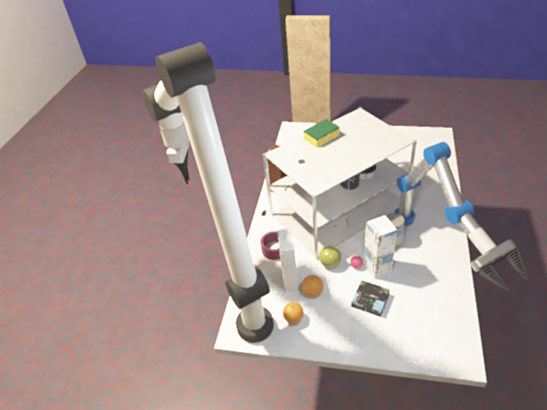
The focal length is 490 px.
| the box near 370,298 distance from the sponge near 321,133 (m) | 0.57 |
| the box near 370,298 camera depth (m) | 1.50 |
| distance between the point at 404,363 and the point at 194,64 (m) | 0.98 |
